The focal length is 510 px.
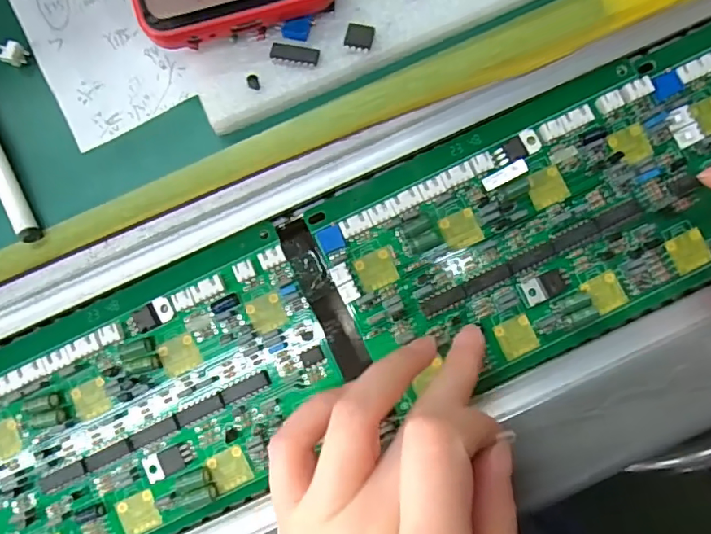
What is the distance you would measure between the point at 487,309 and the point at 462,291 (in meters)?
0.013

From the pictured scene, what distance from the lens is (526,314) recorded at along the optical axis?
0.211m

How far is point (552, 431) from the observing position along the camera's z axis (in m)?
0.194

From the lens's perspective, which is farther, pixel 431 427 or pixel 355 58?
pixel 355 58

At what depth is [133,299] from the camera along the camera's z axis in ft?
0.705

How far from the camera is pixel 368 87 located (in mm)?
206

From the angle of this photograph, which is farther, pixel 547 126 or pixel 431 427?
pixel 547 126

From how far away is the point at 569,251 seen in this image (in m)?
0.211

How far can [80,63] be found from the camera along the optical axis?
0.716 feet

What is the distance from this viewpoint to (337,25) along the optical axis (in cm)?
20.6

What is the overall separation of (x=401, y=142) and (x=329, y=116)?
32mm

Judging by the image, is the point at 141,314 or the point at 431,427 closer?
the point at 431,427

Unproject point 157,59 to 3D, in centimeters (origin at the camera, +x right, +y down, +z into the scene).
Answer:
(-8.4, -8.8, 21.6)

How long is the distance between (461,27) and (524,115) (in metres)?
0.045

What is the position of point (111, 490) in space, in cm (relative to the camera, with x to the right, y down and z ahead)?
(-9.9, 9.0, 20.7)

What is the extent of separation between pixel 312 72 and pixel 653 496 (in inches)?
53.79

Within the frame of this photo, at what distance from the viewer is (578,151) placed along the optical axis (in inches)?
8.50

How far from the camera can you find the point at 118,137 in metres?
0.214

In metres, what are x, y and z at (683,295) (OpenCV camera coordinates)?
(0.137, 0.012, 0.214)

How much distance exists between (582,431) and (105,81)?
24.0 centimetres

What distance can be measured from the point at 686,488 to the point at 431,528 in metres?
1.308
